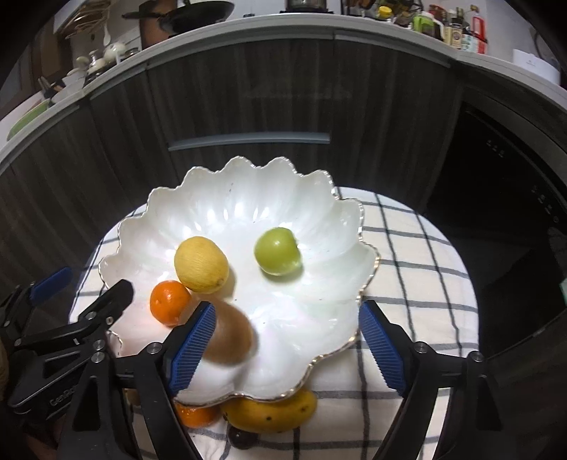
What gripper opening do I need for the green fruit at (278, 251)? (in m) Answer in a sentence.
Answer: The green fruit at (278, 251) is approximately 0.044 m in width.
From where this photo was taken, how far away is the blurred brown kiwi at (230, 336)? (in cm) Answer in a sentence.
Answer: The range from the camera to the blurred brown kiwi at (230, 336) is 15.5 cm.
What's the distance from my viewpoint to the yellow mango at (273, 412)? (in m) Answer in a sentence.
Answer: Along the camera's viewing axis, the yellow mango at (273, 412) is 0.122 m out.
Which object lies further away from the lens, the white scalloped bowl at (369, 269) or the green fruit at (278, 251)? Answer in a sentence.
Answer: Between the white scalloped bowl at (369, 269) and the green fruit at (278, 251), the greater distance from the camera belongs to the green fruit.
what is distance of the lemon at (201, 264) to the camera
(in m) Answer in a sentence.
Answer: The depth of the lemon at (201, 264) is 0.187 m.
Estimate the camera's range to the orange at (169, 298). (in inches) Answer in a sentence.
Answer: Looking through the camera, the orange at (169, 298) is about 7.1 in away.
